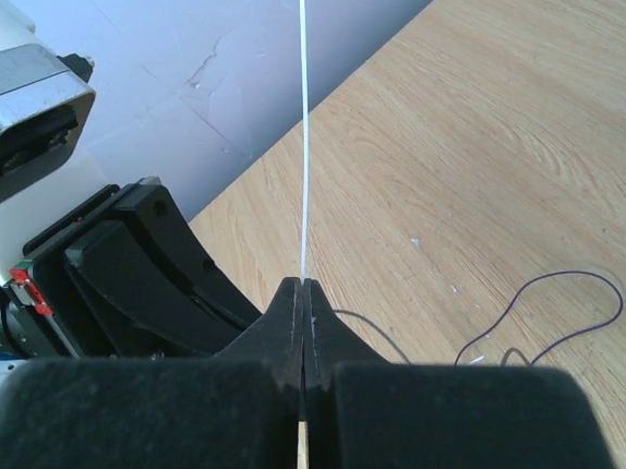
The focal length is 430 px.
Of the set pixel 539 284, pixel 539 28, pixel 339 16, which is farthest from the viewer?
pixel 339 16

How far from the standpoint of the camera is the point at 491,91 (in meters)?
0.470

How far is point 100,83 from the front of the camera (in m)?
0.551

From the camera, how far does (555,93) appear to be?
16.80 inches

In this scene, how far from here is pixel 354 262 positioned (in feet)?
1.564

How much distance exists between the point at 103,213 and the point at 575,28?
499 millimetres

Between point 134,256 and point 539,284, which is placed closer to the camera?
point 134,256

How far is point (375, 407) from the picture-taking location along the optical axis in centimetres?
3.2

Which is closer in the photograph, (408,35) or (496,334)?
(496,334)

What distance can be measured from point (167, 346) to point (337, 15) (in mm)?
582

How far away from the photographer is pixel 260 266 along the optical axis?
1.822 ft

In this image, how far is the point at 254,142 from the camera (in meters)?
0.708

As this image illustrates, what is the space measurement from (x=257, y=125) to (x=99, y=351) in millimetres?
573

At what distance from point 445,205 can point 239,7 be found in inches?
14.74

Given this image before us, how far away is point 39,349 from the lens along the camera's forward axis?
0.162 meters

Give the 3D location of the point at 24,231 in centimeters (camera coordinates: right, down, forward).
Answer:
(-10.2, -0.1, 15.1)

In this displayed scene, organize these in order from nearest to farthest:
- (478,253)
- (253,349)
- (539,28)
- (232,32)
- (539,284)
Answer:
1. (253,349)
2. (539,284)
3. (478,253)
4. (539,28)
5. (232,32)

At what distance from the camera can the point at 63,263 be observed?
147mm

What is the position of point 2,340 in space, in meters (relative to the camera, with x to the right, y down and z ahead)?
(-0.133, 0.046, 0.183)

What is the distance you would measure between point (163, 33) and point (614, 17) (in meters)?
0.509

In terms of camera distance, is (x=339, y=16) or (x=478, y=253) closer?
(x=478, y=253)

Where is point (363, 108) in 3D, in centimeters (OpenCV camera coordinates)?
(6.8, -16.9, 57.4)

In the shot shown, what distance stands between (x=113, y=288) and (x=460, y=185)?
37.3cm
